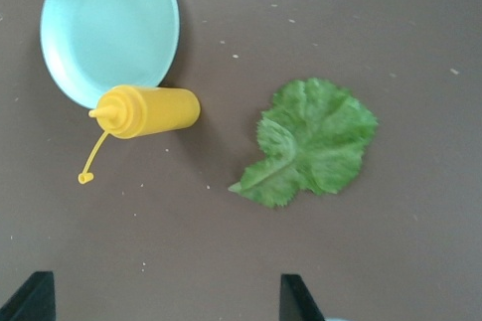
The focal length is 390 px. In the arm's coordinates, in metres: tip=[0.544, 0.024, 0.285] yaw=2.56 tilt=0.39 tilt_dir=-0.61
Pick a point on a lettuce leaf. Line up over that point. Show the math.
Lettuce leaf: pixel (316, 130)
Going straight down, the gripper lands at: (280, 172)
Error right in the image ≈ 0.037 m
Error up in the image ≈ 0.046 m
Image right, in the arm's axes = (cos(yaw), sin(yaw)) = (cos(2.56), sin(2.56)) = (-0.836, 0.549)
Image up, in the arm's axes = (-sin(yaw), cos(yaw)) = (-0.549, -0.836)
Move = error right · image right + error up · image up = 0.037 · (-0.836, 0.549) + 0.046 · (-0.549, -0.836) = (-0.056, -0.018) m
Goal = tip + move = (0.544, 0.024) + (-0.056, -0.018) = (0.488, 0.006) m
Length of the move = √((-0.056)² + (-0.018)²) = 0.059 m
Lined up before the move (within 0.02 m)? 0.059 ≥ 0.02, so no
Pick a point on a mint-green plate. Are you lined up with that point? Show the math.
Mint-green plate: pixel (110, 7)
Going straight down, the gripper lands at: (280, 172)
Error right in the image ≈ -0.214 m
Error up in the image ≈ 0.196 m
Image right, in the arm's axes = (cos(yaw), sin(yaw)) = (cos(2.56), sin(2.56)) = (-0.836, 0.549)
Image up, in the arm's axes = (-sin(yaw), cos(yaw)) = (-0.549, -0.836)
Move = error right · image right + error up · image up = -0.214 · (-0.836, 0.549) + 0.196 · (-0.549, -0.836) = (0.071, -0.281) m
Goal = tip + move = (0.544, 0.024) + (0.071, -0.281) = (0.615, -0.257) m
Length of the move = √(0.071² + (-0.281)²) = 0.290 m
Lined up (within 0.02 m)? 0.290 ≥ 0.02, so no
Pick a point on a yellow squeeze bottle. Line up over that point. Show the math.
Yellow squeeze bottle: pixel (130, 111)
Going straight down, the gripper lands at: (280, 172)
Error right in the image ≈ -0.101 m
Error up in the image ≈ 0.069 m
Image right, in the arm's axes = (cos(yaw), sin(yaw)) = (cos(2.56), sin(2.56)) = (-0.836, 0.549)
Image up, in the arm's axes = (-sin(yaw), cos(yaw)) = (-0.549, -0.836)
Move = error right · image right + error up · image up = -0.101 · (-0.836, 0.549) + 0.069 · (-0.549, -0.836) = (0.047, -0.113) m
Goal = tip + move = (0.544, 0.024) + (0.047, -0.113) = (0.591, -0.089) m
Length of the move = √(0.047² + (-0.113)²) = 0.122 m
Lined up before the move (within 0.02 m)? 0.122 ≥ 0.02, so no
